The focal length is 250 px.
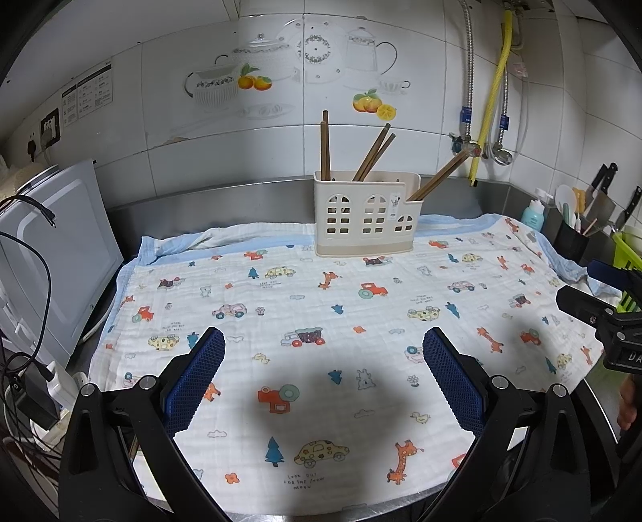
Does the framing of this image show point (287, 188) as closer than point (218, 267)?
No

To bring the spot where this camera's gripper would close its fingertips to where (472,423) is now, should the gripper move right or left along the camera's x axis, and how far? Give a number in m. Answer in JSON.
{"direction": "right", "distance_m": 0.049}

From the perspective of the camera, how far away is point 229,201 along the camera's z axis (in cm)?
46.0

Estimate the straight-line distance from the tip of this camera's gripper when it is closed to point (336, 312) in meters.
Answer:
0.210

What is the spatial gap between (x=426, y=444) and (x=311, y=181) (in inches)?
18.47

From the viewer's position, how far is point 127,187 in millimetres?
401

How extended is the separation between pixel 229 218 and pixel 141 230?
0.216 meters

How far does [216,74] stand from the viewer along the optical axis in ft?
1.096

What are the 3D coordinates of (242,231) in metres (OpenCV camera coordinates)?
(-0.162, -0.057, 0.473)

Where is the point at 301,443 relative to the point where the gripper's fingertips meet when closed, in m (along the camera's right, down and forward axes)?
(-0.021, 0.141, 0.058)

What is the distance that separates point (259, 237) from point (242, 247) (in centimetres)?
4.0

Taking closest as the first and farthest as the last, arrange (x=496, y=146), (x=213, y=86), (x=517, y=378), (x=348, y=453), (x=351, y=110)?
1. (x=348, y=453)
2. (x=517, y=378)
3. (x=213, y=86)
4. (x=351, y=110)
5. (x=496, y=146)

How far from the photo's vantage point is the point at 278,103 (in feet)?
1.308

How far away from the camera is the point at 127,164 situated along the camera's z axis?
37.4 cm

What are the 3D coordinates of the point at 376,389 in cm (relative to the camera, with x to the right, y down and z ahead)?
(5.8, 14.2, 24.0)

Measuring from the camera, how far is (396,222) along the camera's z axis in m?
0.422

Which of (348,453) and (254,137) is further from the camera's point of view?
(254,137)

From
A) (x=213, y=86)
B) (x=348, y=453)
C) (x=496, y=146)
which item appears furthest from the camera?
(x=496, y=146)

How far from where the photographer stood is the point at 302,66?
36.4cm

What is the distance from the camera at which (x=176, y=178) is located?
43.0 centimetres

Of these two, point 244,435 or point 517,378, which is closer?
point 244,435

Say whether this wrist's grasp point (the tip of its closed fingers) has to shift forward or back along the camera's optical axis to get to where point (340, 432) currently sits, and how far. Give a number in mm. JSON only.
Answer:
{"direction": "forward", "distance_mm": 69}

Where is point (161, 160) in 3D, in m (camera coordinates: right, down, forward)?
(-0.334, -0.203, 0.399)

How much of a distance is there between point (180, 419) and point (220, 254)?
1.390 feet

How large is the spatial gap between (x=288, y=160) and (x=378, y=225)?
0.226m

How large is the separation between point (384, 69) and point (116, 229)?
2.247 feet

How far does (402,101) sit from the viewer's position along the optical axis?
43.7 centimetres
